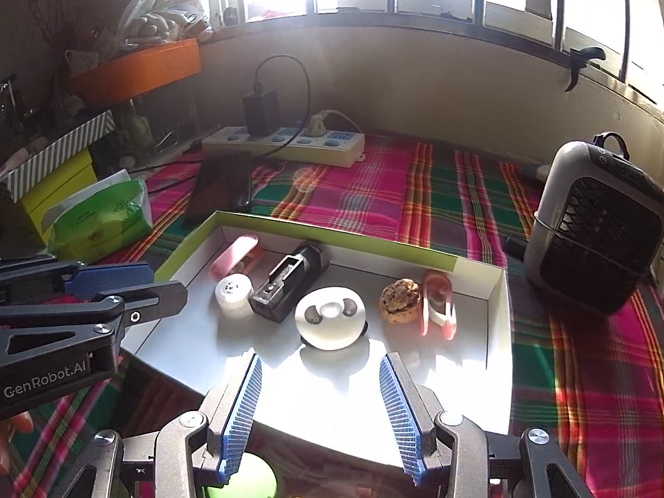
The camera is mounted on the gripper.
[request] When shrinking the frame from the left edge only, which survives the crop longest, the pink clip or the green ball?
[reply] the pink clip
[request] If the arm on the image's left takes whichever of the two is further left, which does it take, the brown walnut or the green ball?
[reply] the green ball
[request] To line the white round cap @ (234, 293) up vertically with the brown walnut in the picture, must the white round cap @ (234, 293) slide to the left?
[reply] no
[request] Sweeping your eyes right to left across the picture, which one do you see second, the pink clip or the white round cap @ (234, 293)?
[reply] the white round cap
